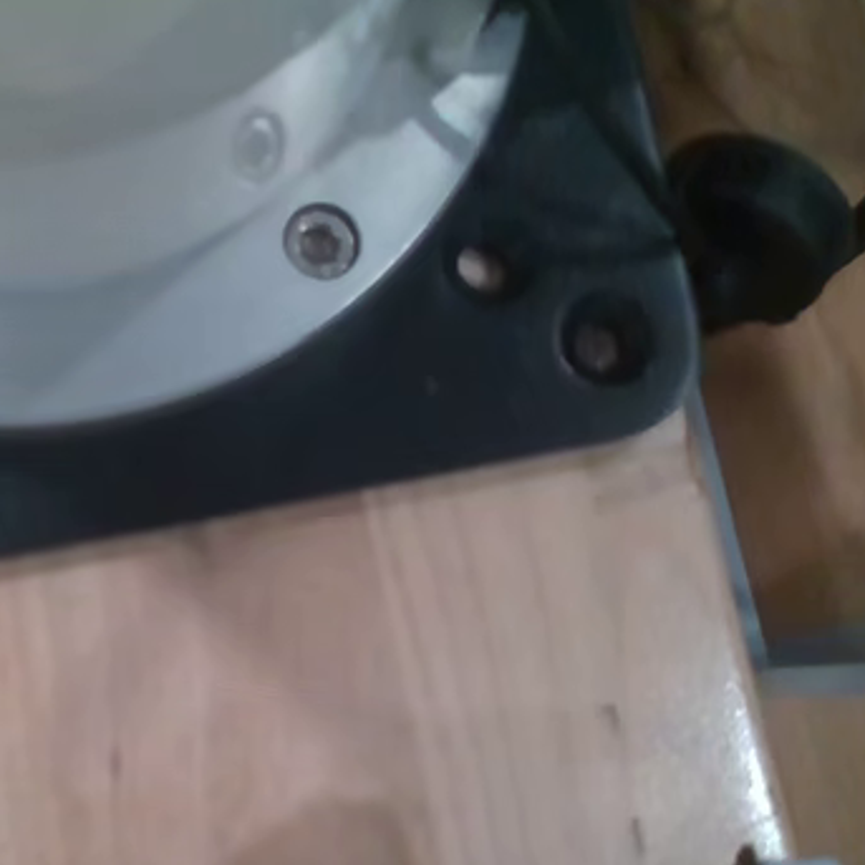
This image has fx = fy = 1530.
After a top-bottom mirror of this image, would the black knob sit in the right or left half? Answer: right
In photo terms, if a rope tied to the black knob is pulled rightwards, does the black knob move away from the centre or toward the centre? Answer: away from the centre
